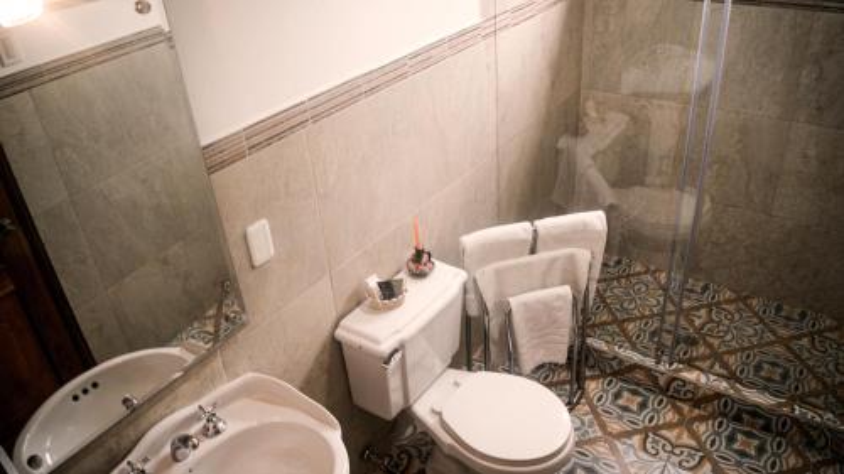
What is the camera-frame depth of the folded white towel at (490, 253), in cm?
229.1
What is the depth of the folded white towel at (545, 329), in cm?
243.8
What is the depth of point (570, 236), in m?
2.330
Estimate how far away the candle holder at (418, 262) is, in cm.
213.9
